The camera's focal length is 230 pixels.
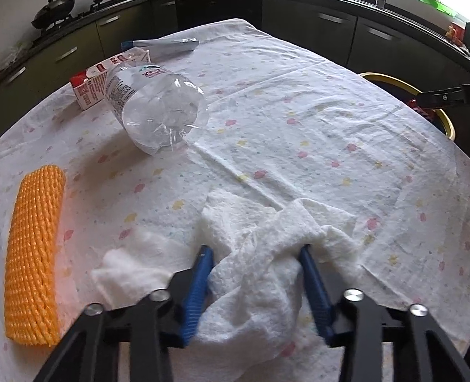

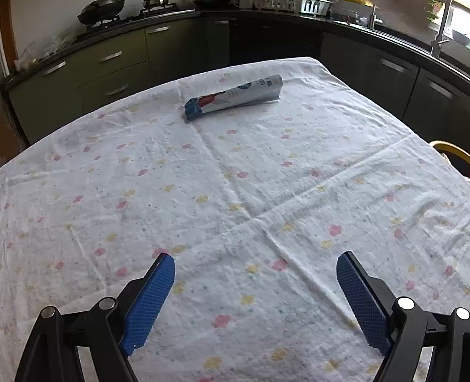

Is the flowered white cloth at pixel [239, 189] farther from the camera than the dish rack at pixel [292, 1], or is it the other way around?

dish rack

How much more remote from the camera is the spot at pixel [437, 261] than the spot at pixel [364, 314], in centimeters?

5.1

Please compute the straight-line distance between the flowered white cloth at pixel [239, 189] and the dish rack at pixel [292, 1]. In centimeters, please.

127.9

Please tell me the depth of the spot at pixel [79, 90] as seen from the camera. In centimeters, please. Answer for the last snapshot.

97.6

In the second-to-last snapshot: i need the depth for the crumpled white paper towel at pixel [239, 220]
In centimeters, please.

13.8

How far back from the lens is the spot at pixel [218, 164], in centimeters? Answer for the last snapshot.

19.7

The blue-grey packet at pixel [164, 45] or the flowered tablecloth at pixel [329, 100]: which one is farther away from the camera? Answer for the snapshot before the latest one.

blue-grey packet

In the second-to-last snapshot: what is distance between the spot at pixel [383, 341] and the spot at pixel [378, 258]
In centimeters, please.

7.5

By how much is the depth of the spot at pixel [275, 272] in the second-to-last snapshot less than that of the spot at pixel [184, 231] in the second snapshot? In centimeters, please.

5.1

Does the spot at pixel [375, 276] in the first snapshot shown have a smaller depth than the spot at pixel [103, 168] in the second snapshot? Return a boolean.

True

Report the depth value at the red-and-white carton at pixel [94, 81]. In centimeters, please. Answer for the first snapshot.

22.9

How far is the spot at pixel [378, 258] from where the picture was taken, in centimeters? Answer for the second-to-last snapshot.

12.0

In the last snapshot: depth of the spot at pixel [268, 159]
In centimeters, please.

19.9

